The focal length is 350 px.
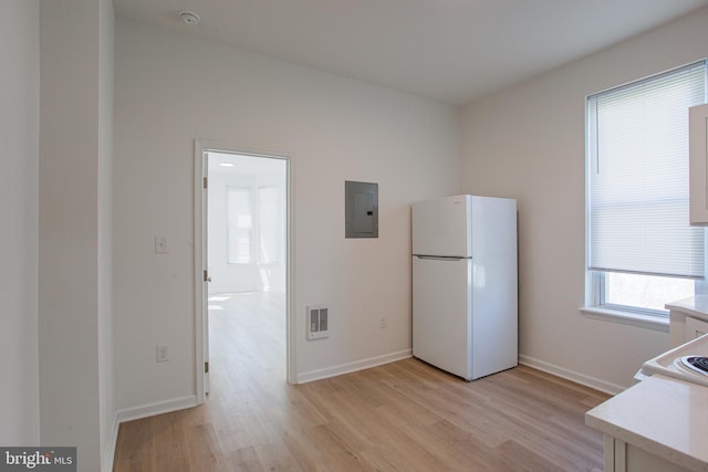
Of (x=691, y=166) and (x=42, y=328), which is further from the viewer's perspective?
(x=691, y=166)

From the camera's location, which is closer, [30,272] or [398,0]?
[30,272]

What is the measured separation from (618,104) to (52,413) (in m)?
4.07

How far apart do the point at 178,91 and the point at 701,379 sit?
124 inches

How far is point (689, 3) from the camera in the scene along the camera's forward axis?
7.25ft

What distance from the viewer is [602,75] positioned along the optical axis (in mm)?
2807

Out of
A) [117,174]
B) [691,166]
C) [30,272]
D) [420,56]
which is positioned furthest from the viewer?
[420,56]

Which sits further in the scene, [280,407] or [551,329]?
[551,329]

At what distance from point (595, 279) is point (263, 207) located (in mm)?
6370

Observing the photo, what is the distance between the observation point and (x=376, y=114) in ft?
11.3

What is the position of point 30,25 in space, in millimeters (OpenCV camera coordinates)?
(-1305, -847, 1405)

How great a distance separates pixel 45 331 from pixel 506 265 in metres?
3.28

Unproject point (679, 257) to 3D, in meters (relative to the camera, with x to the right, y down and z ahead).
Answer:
(2.28, 0.15, 2.44)

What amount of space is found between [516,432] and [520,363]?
4.37ft

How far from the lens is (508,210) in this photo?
3.28 m

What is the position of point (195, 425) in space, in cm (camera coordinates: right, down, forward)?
(-106, 126, 233)

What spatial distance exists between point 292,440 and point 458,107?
12.3 ft

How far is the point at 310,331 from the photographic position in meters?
3.05

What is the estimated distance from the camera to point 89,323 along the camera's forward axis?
1.58 metres

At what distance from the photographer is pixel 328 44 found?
2.70 meters

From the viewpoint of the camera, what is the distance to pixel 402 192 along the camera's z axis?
3619mm

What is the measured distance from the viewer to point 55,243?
1.54m

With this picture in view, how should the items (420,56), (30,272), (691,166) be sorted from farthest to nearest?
(420,56) → (691,166) → (30,272)
